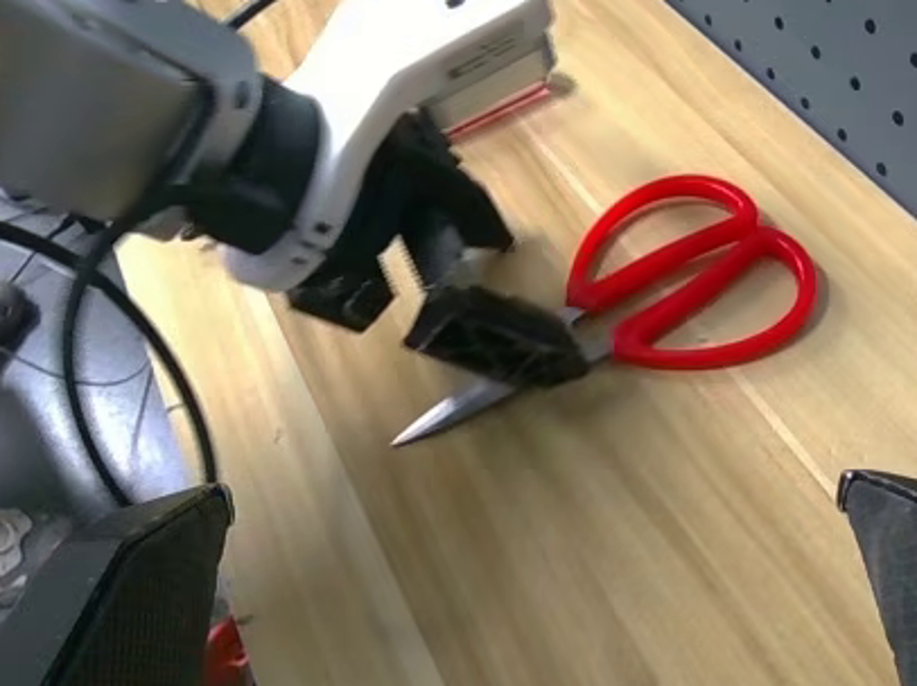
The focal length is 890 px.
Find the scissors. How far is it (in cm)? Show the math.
Position in the image: (748, 242)
Edge pixels: (571, 264), (817, 282)
Span in the image = √((817 − 571)² + (282 − 264)²) = 247 px
Actual span ≈ 9.0 cm
Distance from the camera = focal length × actual span ÷ span in the image = 890 × 9.0 ÷ 247 = 32.4 cm
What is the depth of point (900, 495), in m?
0.094
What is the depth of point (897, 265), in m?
0.326
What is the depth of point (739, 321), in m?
0.324
